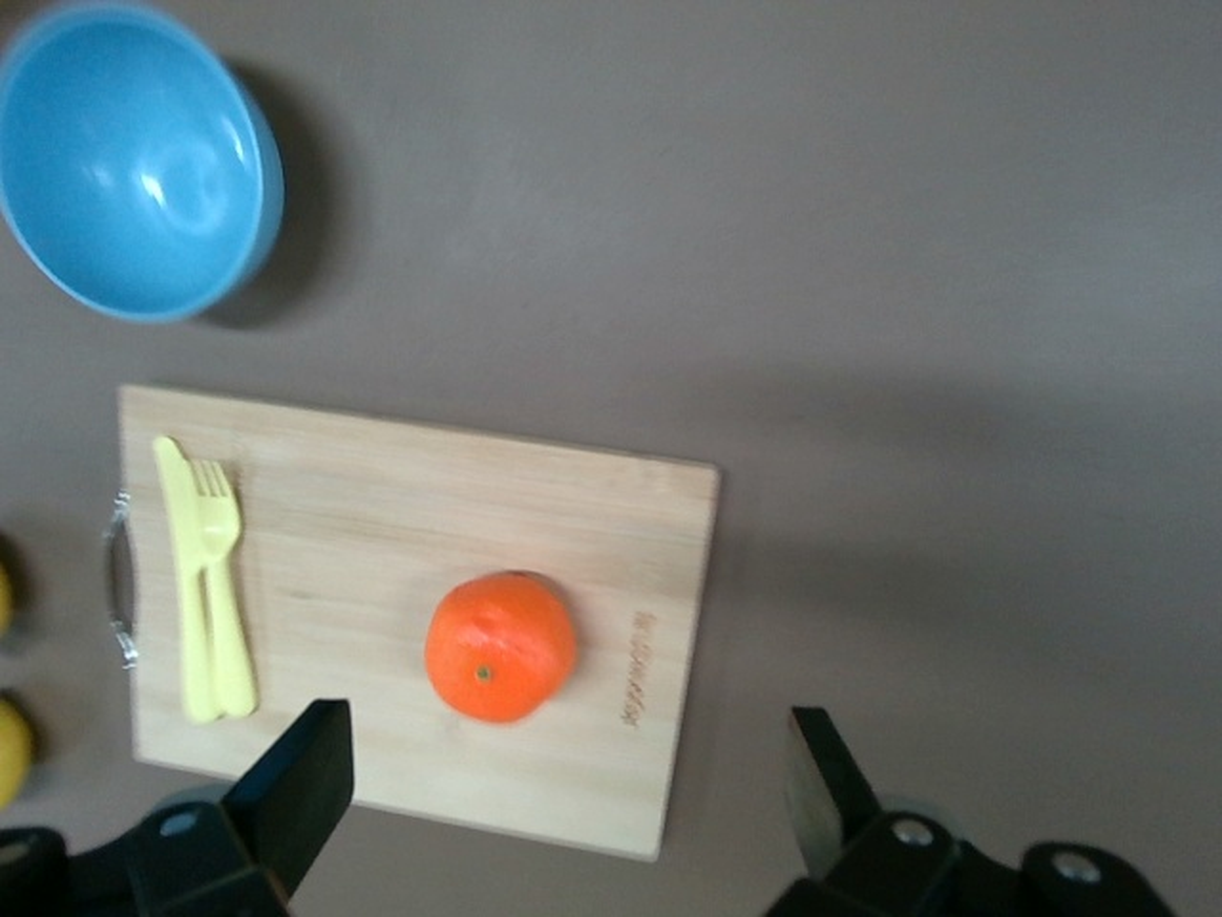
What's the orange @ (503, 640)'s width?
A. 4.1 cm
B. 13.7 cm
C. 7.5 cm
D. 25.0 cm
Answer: C
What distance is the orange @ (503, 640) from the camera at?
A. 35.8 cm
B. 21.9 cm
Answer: A
